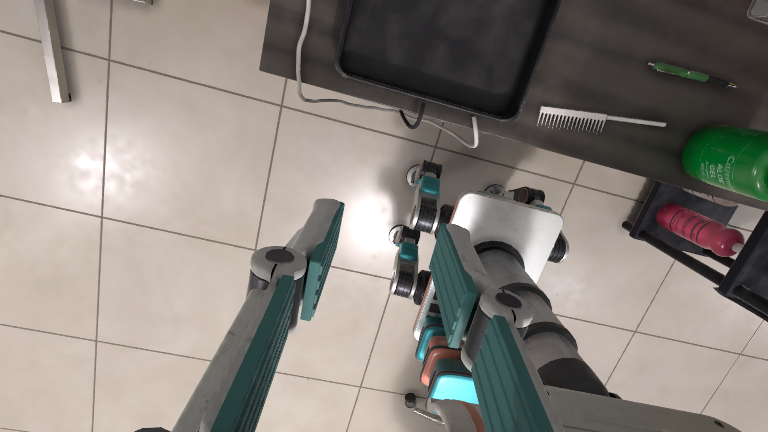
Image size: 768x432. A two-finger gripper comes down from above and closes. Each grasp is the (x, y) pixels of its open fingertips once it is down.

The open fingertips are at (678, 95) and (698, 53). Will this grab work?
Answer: Yes

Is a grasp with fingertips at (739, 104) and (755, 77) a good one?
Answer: No

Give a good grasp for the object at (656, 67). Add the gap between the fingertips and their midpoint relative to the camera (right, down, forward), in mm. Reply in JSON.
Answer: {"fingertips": [[686, 87], [697, 62]], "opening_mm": 34, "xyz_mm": [428, -196, 562]}

